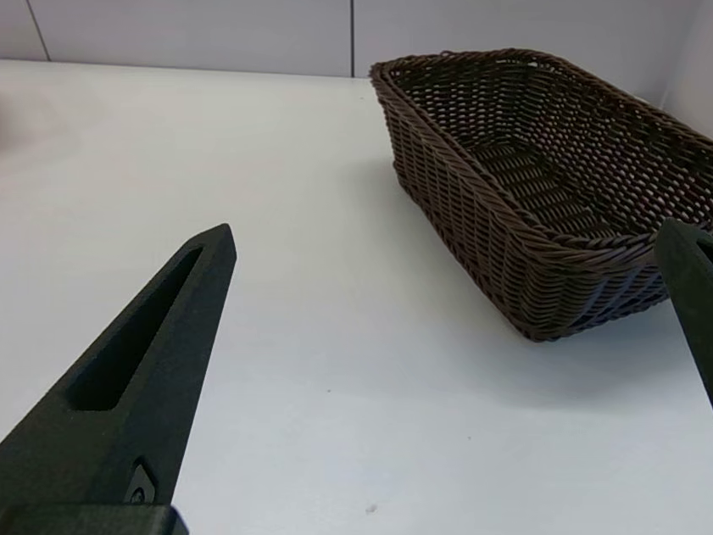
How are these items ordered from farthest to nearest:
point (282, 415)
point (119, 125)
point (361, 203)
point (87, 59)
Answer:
point (87, 59)
point (119, 125)
point (361, 203)
point (282, 415)

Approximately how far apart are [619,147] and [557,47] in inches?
11.09

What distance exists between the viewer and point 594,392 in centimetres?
32.7

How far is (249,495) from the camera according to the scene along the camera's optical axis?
284 mm

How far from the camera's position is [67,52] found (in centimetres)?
75.2

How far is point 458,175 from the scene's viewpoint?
13.53 inches

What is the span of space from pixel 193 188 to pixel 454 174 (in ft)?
0.888

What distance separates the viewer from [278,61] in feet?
2.386

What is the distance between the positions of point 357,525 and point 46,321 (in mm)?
256

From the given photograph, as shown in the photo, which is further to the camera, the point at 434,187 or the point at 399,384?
the point at 434,187

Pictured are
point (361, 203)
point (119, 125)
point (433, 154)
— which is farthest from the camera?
point (119, 125)

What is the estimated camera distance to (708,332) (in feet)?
0.317

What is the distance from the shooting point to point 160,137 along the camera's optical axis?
23.58 inches

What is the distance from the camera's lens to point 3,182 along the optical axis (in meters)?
0.528

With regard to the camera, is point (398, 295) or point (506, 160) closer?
point (398, 295)

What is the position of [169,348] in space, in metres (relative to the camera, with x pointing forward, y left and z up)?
(0.090, 0.030, -0.013)

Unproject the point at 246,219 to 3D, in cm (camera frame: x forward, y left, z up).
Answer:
(47.9, 9.4, 4.2)

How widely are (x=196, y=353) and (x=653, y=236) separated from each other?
27.7cm

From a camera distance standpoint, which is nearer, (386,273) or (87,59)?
(386,273)

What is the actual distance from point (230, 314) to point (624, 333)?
27.3cm

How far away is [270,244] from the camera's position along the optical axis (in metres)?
0.448

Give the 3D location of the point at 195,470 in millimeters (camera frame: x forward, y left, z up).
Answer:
(295, 84, -107)

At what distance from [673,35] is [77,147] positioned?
702mm
